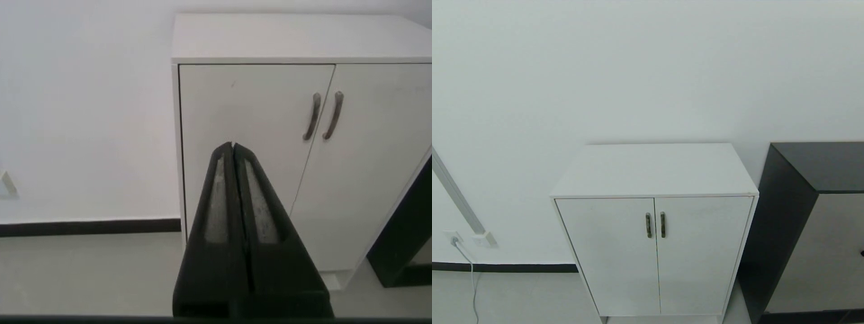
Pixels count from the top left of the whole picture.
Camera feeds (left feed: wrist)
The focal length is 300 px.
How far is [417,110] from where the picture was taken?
21.70 inches

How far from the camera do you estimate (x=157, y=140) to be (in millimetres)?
879

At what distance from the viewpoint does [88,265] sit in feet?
3.357

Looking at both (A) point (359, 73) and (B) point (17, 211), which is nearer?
(A) point (359, 73)

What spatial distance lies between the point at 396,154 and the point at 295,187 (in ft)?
0.698

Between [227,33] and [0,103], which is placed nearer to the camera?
[227,33]

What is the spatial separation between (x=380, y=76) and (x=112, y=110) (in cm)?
63.3

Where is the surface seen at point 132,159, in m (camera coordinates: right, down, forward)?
(-0.262, -0.007, 0.916)

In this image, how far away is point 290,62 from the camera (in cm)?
46.5

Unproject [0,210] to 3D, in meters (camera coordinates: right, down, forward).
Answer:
(-0.753, 0.168, 1.003)

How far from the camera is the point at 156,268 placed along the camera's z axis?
40.47 inches

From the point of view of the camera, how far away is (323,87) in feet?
1.644

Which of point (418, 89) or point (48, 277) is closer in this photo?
point (418, 89)

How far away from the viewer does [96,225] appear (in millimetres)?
1082

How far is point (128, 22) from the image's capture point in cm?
66.9

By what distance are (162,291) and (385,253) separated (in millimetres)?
742

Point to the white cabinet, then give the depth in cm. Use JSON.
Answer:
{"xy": [317, 135], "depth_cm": 56.5}

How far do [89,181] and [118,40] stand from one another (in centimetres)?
47.7
